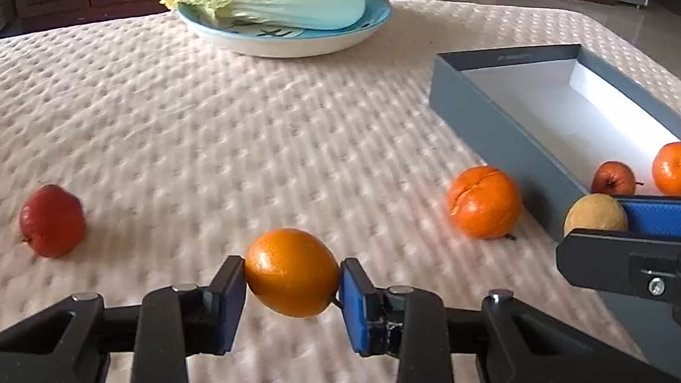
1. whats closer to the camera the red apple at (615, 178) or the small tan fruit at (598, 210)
small tan fruit
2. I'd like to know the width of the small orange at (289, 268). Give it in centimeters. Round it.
3
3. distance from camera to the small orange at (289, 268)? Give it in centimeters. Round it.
14
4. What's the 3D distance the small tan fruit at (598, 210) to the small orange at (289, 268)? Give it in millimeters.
104
